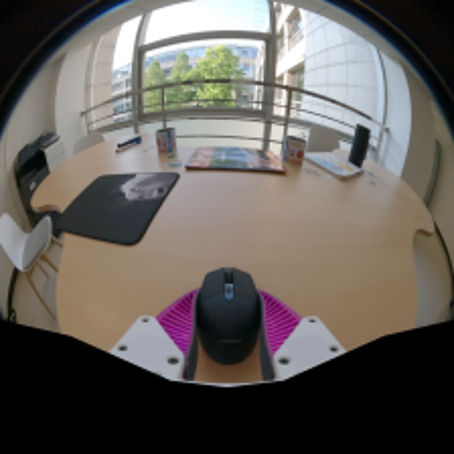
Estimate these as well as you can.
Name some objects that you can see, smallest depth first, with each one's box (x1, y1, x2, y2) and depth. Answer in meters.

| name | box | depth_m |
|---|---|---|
| black mouse pad | [57, 172, 178, 245] | 0.314 |
| printed mug | [284, 136, 306, 164] | 0.489 |
| printed mug | [156, 128, 176, 156] | 0.527 |
| black rectangular speaker | [349, 124, 371, 168] | 0.536 |
| white book | [304, 152, 363, 178] | 0.560 |
| white chair | [306, 126, 338, 152] | 1.224 |

